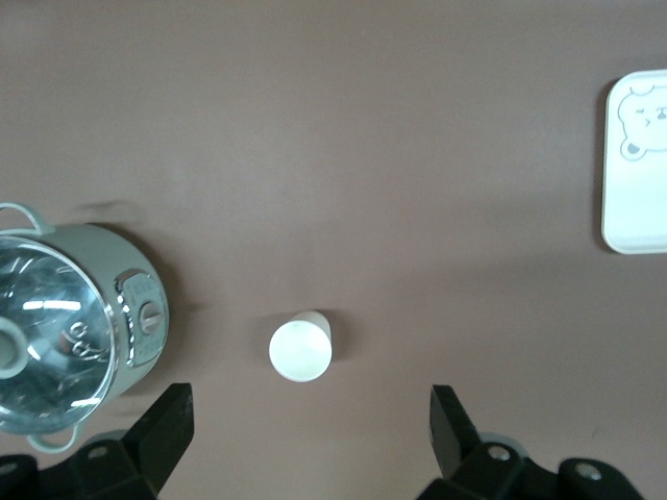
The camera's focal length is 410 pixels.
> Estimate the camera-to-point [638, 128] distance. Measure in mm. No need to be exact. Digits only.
500
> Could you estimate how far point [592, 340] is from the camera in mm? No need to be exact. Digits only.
545
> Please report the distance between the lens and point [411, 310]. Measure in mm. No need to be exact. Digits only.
561
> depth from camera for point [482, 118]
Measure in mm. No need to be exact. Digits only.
516
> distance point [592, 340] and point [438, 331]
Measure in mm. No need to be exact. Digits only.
208
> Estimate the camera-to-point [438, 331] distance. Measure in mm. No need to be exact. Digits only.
562
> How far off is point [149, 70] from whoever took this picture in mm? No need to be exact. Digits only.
543
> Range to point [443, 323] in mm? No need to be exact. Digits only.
559
